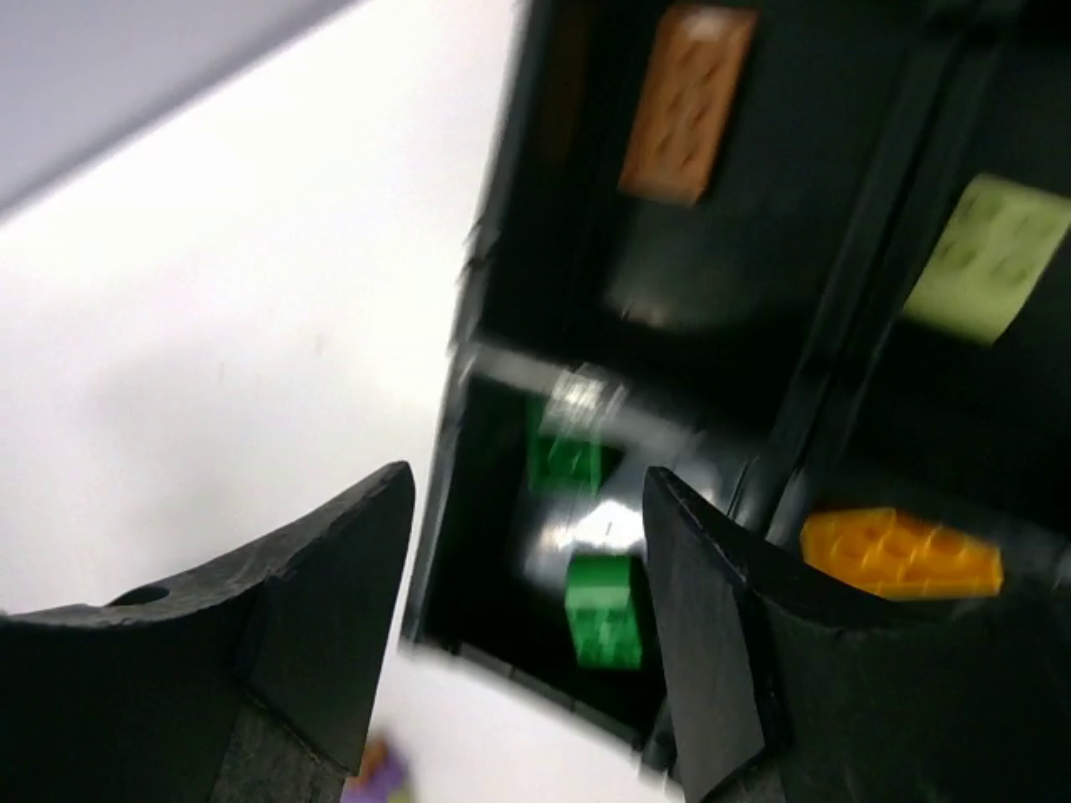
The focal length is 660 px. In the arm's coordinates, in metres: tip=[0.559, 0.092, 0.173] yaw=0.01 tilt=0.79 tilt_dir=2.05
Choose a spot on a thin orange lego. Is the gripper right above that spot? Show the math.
Thin orange lego: at (700, 40)
Where the gripper would land: (618, 422)
Gap right in the image ≈ 0.006 m
Gap up in the image ≈ 0.129 m
Image right, in the arm's axes = (cos(yaw), sin(yaw)) = (cos(0.01), sin(0.01)) = (1.000, 0.010)
Image up, in the arm's axes = (-sin(yaw), cos(yaw)) = (-0.010, 1.000)
Move = gap right · image right + gap up · image up = 0.006 · (1.000, 0.010) + 0.129 · (-0.010, 1.000) = (0.005, 0.129) m
New position = tip + move = (0.559, 0.092) + (0.005, 0.129) = (0.564, 0.221) m
Length of the move = √(0.005² + 0.129²) = 0.129 m
Lined up (within 0.02 m)? 0.129 ≥ 0.02, so no
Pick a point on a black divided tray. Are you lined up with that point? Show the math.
Black divided tray: at (723, 335)
Where the gripper would land: (618, 422)
Gap right in the image ≈ 0.016 m
Gap up in the image ≈ 0.021 m
Image right, in the arm's axes = (cos(yaw), sin(yaw)) = (cos(0.01), sin(0.01)) = (1.000, 0.010)
Image up, in the arm's axes = (-sin(yaw), cos(yaw)) = (-0.010, 1.000)
Move = gap right · image right + gap up · image up = 0.016 · (1.000, 0.010) + 0.021 · (-0.010, 1.000) = (0.016, 0.021) m
New position = tip + move = (0.559, 0.092) + (0.016, 0.021) = (0.575, 0.113) m
Length of the move = √(0.016² + 0.021²) = 0.026 m
Lined up (within 0.02 m)? 0.026 ≥ 0.02, so no
